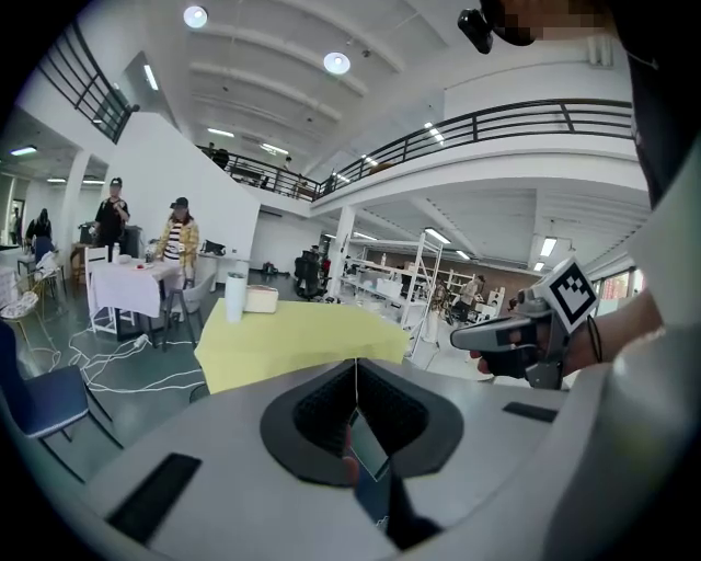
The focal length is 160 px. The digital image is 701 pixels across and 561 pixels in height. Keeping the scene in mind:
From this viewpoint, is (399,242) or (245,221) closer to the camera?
(399,242)

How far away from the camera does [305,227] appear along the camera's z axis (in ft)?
21.915

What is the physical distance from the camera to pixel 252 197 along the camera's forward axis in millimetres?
3164

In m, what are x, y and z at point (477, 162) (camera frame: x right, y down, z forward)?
(1.453, -1.341, 1.450)

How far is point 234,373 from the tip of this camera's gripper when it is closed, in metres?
0.683

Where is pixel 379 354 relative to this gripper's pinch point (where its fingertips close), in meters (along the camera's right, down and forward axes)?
(0.146, 0.406, 0.807)

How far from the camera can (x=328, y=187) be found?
5376mm

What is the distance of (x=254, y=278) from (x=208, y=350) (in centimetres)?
511.5

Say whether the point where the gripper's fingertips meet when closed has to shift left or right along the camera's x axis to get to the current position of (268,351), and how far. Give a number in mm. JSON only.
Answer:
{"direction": "left", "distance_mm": 338}

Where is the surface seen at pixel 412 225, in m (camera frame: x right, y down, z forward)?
(1.797, -1.567, 4.774)

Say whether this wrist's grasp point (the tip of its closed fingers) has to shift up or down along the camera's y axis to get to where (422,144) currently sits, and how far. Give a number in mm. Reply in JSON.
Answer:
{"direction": "up", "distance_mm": 2461}

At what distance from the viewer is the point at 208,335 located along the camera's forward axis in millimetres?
535

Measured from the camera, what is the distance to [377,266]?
2.837m

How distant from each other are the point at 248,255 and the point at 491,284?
7.790 metres

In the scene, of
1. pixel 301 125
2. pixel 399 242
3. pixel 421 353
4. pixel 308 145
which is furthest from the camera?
pixel 308 145

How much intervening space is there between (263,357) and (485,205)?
358.0cm

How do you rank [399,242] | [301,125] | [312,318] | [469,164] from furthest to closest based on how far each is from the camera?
1. [301,125]
2. [399,242]
3. [469,164]
4. [312,318]

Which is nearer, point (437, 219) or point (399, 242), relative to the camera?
point (399, 242)

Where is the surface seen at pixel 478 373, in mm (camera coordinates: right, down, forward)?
(2191, 1701, 2264)

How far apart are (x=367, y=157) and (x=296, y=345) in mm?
4259

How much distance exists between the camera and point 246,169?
452.1 centimetres

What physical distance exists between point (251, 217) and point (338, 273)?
7.779 feet

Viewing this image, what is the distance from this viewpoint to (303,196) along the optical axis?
5.660 metres

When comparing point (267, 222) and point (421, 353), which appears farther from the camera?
point (267, 222)

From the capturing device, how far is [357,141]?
209.90 inches

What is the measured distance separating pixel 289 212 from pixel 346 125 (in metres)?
3.555

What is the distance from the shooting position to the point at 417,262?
214.8 cm
